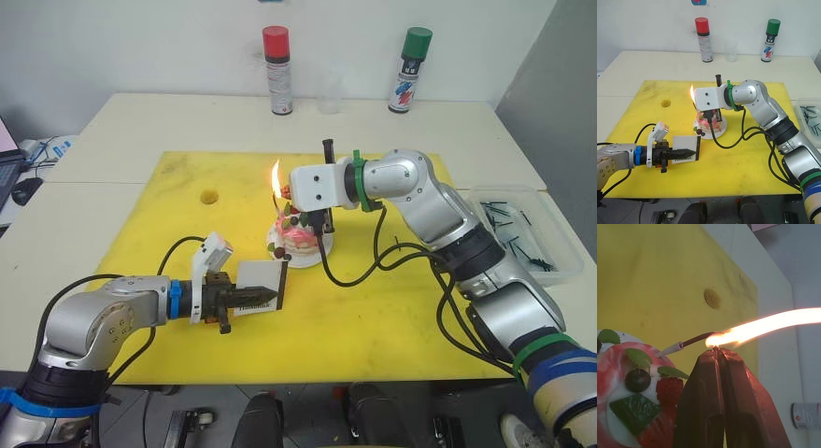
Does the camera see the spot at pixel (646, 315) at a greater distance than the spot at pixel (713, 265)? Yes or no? No
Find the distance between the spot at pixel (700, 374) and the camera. 2.8 inches
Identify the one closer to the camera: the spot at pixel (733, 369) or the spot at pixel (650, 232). The spot at pixel (733, 369)
